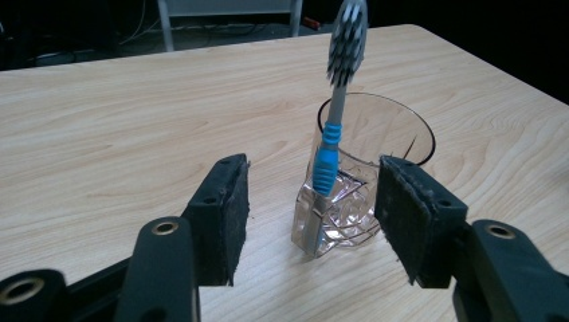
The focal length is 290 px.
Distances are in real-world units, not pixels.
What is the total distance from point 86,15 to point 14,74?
1349mm

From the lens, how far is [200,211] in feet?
0.24

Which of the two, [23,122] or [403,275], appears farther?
[23,122]

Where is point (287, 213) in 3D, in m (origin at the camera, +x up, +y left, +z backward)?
(-0.046, -0.003, -0.255)

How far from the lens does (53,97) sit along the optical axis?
32.6 cm

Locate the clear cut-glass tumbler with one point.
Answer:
(365, 181)

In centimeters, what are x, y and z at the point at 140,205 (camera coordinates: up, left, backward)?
(-3.7, 12.1, -24.4)

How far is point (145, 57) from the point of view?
0.41 meters

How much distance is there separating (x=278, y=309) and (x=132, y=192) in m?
0.16

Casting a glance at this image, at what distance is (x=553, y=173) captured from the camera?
0.34 metres

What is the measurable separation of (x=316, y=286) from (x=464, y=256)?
16.4cm

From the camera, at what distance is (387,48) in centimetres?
52.6

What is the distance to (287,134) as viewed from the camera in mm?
328

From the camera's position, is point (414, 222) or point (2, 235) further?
point (2, 235)

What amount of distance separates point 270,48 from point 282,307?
0.39 meters

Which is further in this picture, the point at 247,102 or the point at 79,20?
the point at 79,20

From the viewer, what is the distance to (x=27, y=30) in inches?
56.92

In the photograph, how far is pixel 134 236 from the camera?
22.4cm
